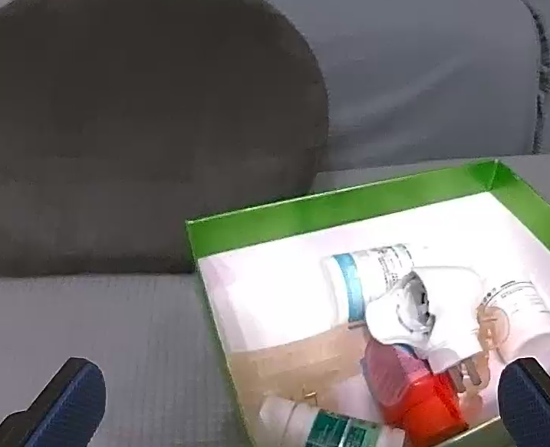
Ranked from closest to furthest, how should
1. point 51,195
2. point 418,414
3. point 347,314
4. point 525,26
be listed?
point 418,414
point 347,314
point 51,195
point 525,26

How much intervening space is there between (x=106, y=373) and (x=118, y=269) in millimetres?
96

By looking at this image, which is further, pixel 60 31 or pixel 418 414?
pixel 60 31

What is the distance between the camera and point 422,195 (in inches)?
14.56

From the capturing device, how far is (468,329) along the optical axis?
0.748ft

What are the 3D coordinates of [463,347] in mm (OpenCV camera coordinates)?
(97, 65, 225)

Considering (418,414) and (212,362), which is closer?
(418,414)

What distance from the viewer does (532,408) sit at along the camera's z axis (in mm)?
86

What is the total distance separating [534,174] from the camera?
0.493 m

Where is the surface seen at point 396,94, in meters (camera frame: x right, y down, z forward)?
(0.140, -0.150, 0.522)

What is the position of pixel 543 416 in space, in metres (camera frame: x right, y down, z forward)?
(0.055, 0.040, 0.080)

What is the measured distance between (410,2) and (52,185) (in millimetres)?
440

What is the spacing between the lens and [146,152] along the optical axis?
0.349m

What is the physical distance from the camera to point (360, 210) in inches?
14.10

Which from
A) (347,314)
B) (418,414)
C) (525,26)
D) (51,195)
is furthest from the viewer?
(525,26)

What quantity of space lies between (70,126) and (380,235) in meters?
0.262

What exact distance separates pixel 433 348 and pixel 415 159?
1.237 ft

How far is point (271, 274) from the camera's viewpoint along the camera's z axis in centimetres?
34.4

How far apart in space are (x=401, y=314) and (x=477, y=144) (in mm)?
394

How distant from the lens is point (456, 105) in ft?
1.765

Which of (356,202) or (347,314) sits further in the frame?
(356,202)

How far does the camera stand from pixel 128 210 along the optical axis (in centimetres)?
34.9

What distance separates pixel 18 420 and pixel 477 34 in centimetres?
59.7
